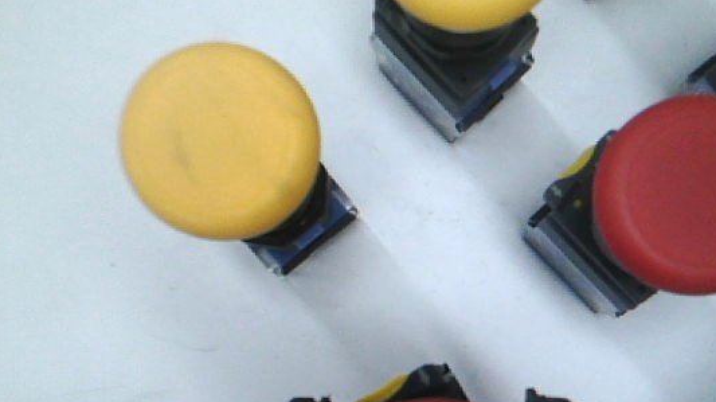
**Question:** How far should the jaws open to grab the yellow button? Roughly is fine. Use a full sentence.
**Answer:** To fit around the yellow button, the fingers should spread 4 centimeters.

**Question:** The yellow button is how far from the camera? Roughly is fine. Use a full sentence.
**Answer:** The yellow button is at a depth of 13 centimeters.

